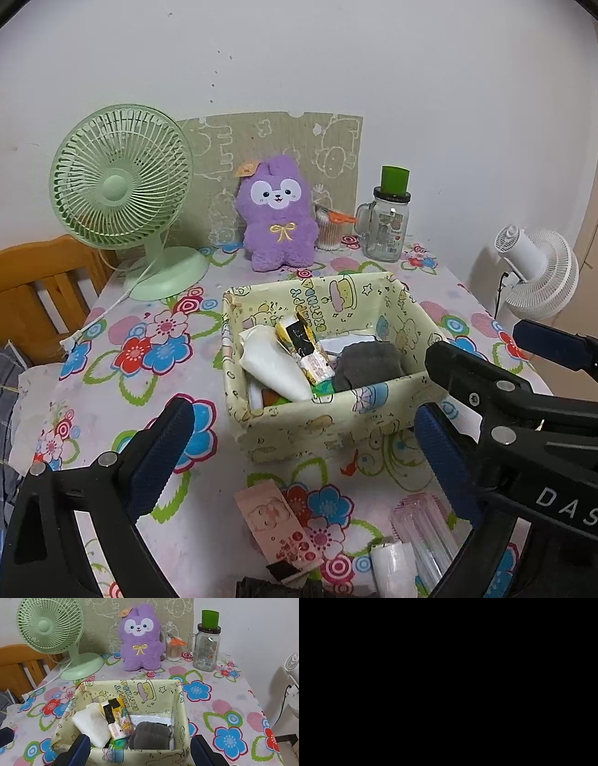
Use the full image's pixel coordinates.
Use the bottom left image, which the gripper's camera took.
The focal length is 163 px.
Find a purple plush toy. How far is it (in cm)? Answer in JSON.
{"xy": [140, 638], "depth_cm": 46.7}
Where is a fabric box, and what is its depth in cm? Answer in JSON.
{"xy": [141, 758], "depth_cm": 18.7}
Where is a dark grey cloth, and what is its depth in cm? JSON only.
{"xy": [150, 737], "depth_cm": 25.7}
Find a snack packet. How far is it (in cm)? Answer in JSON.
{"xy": [116, 721], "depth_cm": 27.3}
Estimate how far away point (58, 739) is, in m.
0.213
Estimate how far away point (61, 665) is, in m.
0.610
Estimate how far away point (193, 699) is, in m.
0.390
